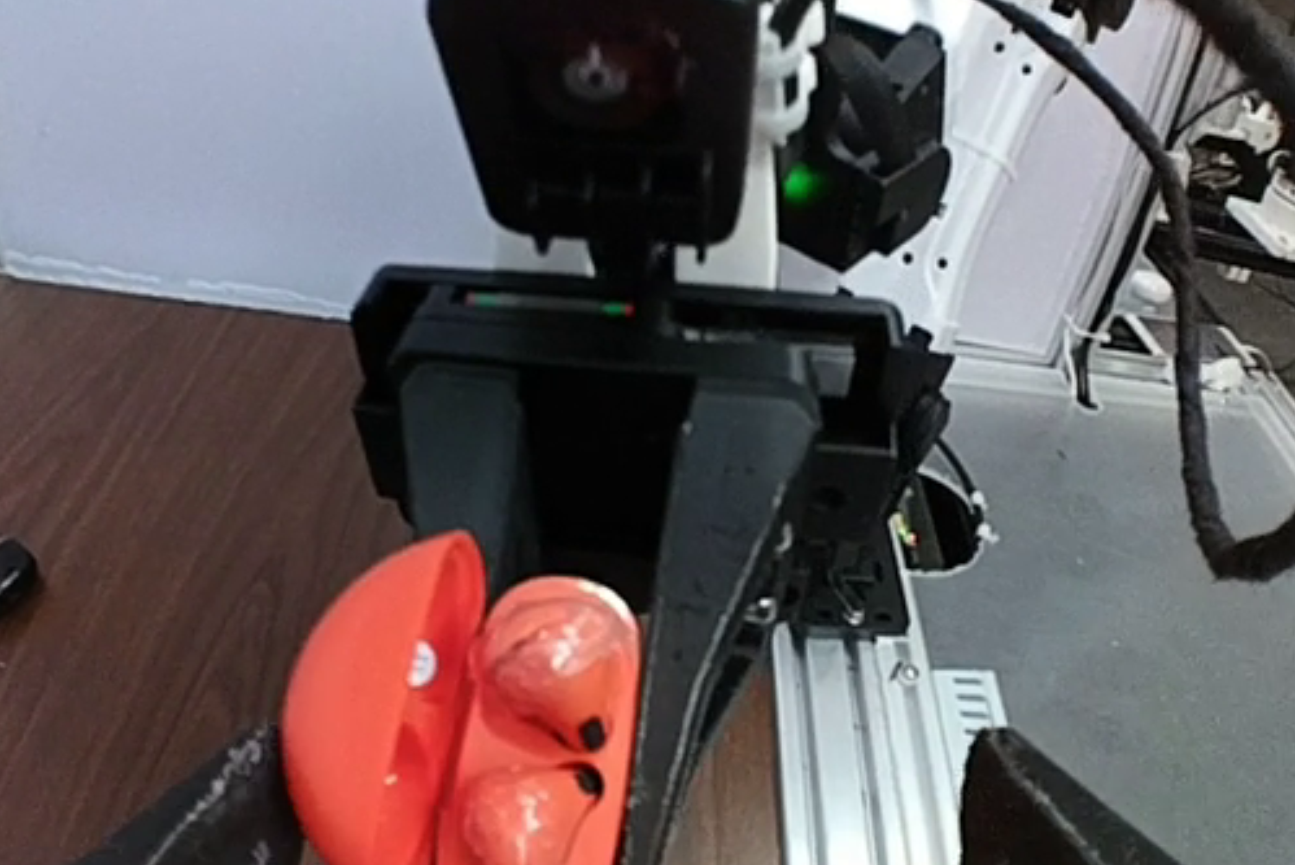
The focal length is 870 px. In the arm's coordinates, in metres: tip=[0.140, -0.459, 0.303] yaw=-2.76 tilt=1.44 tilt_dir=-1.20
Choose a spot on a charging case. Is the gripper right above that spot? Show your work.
Charging case: pixel (395, 723)
Where the gripper would land: (629, 791)
Offset right in the image ≈ -0.026 m
Offset up in the image ≈ -0.001 m
Image right, in the arm's axes = (cos(yaw), sin(yaw)) = (cos(-2.76), sin(-2.76)) = (-0.928, -0.372)
Image up, in the arm's axes = (-sin(yaw), cos(yaw)) = (0.372, -0.928)
Move = offset right × image right + offset up × image up = -0.026 × (-0.928, -0.372) + (-0.001) × (0.372, -0.928) = (0.024, 0.011) m
Target = tip + move = (0.140, -0.459) + (0.024, 0.011) = (0.164, -0.448) m
Distance to move = √(0.024² + 0.011²) = 0.026 m
Lined up (within 0.02 m)? 0.026 ≥ 0.02, so no
